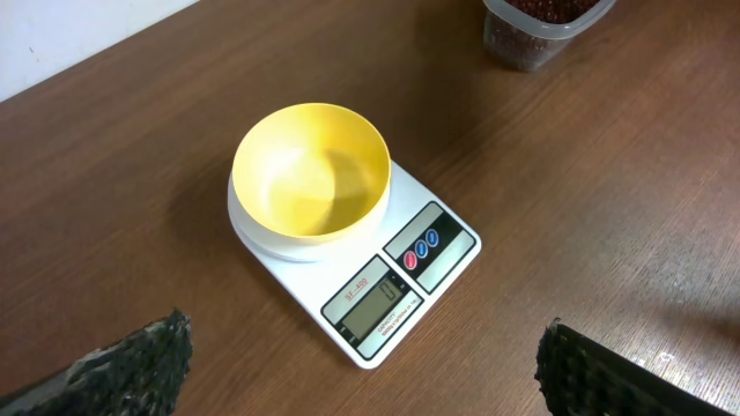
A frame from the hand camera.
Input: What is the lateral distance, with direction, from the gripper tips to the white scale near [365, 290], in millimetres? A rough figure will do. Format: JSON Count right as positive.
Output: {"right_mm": -3}
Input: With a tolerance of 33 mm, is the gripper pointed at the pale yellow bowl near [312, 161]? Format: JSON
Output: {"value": false}
